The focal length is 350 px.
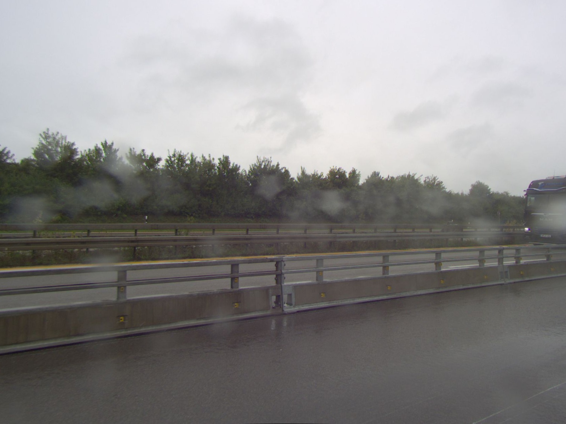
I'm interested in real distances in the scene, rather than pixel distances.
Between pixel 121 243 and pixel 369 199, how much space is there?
4371 cm

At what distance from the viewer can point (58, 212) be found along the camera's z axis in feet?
104

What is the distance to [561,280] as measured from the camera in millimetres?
9047

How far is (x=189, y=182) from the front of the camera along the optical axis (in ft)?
126

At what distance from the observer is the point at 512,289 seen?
852 centimetres

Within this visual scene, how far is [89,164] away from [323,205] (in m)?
26.9

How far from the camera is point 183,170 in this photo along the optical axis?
39.4m

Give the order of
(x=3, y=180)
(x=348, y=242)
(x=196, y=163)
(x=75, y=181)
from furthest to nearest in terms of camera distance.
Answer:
(x=196, y=163)
(x=75, y=181)
(x=3, y=180)
(x=348, y=242)

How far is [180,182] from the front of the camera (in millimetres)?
39507

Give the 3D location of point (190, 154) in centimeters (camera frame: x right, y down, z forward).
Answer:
(-1015, -604, 3845)

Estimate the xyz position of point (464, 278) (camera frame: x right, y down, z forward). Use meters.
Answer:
(4.05, 1.44, 7.69)

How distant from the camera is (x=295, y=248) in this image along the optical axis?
46.6 ft

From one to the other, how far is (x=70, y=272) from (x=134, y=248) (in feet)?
9.94

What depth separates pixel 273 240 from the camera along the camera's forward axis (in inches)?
555

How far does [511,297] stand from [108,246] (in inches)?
485

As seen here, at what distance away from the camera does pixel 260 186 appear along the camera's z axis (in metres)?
42.3

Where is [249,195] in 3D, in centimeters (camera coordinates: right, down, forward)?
(-394, -188, 4181)

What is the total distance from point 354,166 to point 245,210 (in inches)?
687

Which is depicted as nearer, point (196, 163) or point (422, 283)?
point (422, 283)

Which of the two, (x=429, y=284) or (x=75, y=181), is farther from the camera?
(x=75, y=181)

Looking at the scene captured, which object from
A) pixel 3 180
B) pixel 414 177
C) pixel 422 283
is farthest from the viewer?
pixel 414 177

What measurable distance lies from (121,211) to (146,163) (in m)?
5.25
